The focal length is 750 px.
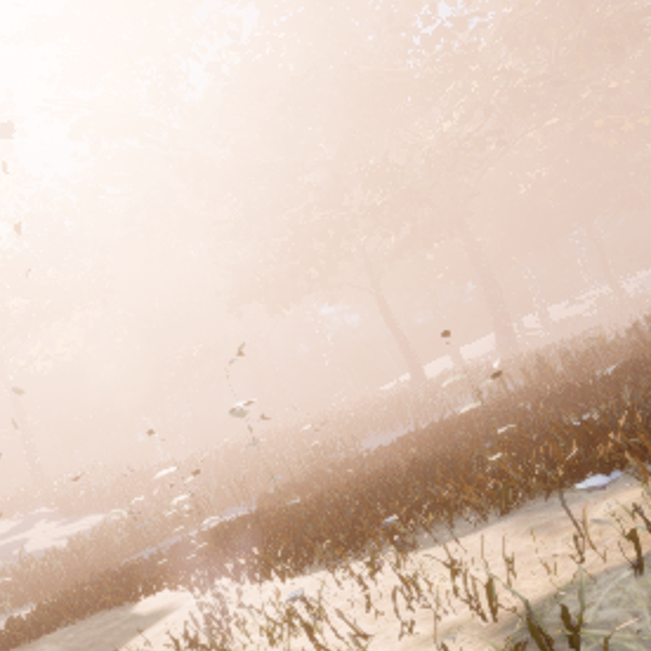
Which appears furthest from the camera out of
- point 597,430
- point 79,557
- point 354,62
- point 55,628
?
point 354,62

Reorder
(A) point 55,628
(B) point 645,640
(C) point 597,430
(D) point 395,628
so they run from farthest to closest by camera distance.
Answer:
(A) point 55,628 → (C) point 597,430 → (D) point 395,628 → (B) point 645,640

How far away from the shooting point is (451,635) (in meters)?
4.42

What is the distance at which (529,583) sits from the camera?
4805mm

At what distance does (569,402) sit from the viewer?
14.4m

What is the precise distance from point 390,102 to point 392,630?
4771 centimetres

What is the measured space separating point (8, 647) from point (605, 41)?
52401 mm

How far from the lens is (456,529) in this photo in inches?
266

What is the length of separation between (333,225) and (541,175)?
36.0m

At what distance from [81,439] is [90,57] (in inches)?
1363

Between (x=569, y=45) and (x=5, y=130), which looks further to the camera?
(x=569, y=45)

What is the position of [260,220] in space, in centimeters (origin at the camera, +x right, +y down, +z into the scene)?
(-438, -617, 4857)

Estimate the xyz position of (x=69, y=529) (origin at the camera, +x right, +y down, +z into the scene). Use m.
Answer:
(-11.96, 9.52, 32.96)

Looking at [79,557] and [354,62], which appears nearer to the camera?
[79,557]

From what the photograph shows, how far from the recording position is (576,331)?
69130 millimetres

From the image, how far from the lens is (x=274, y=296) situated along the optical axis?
167 ft

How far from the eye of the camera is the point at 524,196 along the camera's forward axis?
3108 inches

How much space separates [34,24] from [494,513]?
6088cm

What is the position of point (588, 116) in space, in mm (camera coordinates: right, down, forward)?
(18753, -14901, 66895)

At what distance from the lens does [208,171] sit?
49643 millimetres

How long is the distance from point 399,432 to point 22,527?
65.1ft

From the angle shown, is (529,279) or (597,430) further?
(529,279)

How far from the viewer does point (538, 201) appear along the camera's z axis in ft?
273
